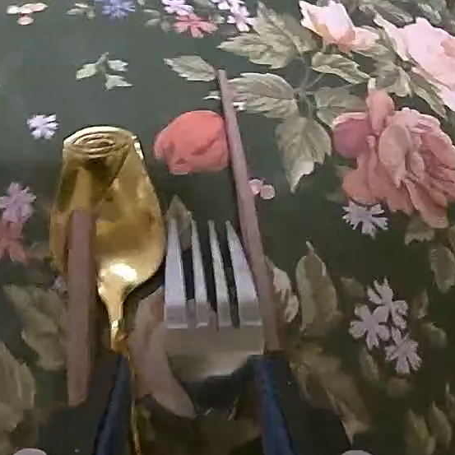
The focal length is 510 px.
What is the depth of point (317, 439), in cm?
8.7
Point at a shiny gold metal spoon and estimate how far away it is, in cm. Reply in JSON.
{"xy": [104, 179], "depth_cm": 14.2}
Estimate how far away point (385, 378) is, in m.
0.137
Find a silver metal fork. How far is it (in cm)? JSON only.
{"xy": [215, 331], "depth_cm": 13.6}
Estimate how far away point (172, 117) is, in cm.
17.0
